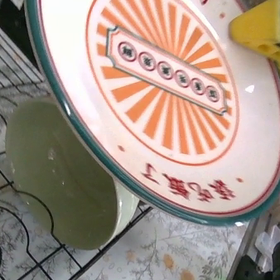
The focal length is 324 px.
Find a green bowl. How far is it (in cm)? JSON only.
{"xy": [61, 187], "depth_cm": 35.7}
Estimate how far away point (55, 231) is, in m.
0.350
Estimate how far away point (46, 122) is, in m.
0.317
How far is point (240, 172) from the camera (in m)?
0.206
